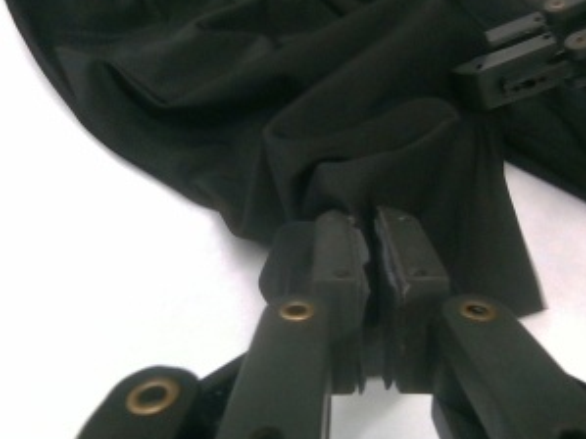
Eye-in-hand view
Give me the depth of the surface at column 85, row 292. Roughly 15.4 centimetres.
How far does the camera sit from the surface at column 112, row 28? Roughly 22.3 centimetres.
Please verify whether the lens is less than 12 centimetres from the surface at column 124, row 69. No.
